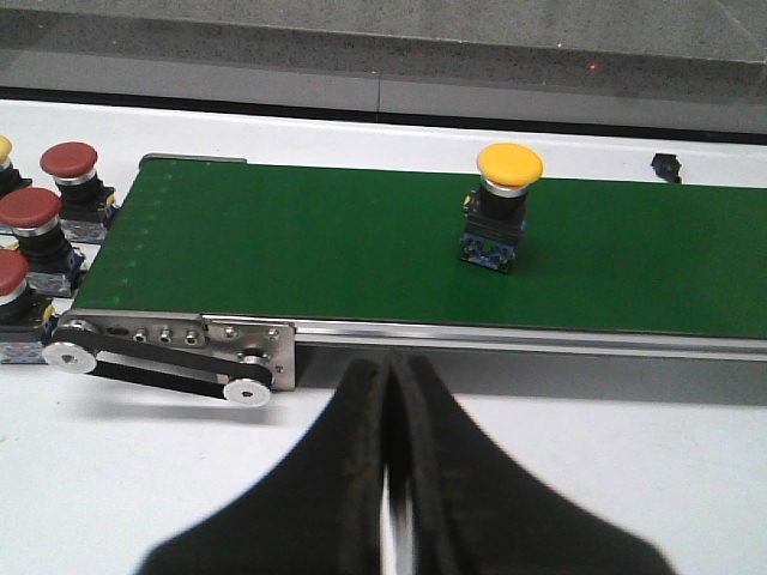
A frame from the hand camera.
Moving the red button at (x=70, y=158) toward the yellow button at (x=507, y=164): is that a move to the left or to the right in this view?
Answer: right
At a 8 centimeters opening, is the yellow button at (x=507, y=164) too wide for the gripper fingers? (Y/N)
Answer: N
